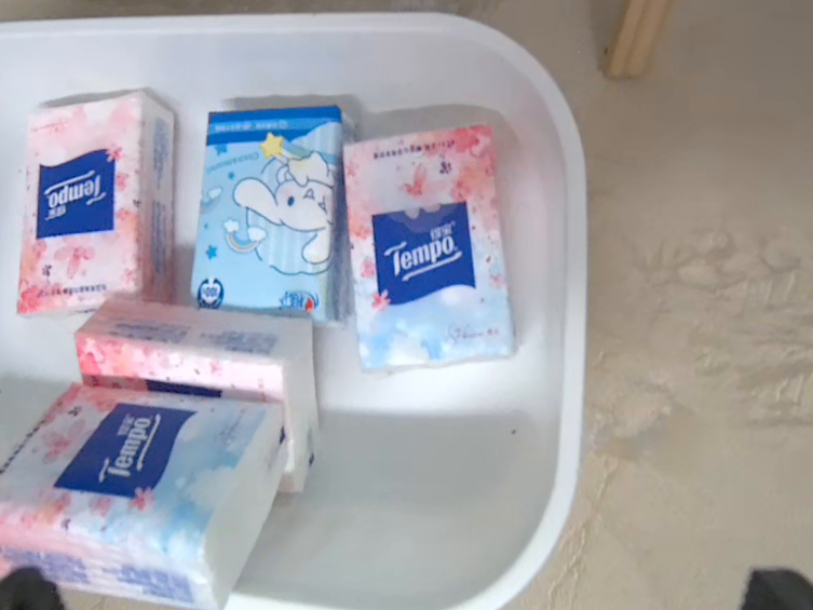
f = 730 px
Is the tissue packet at (423, 185)'s width under 1.3 inches? Return a boolean. false
i need the depth for the tissue packet at (423, 185)
Answer in inches. Number only. 9.9
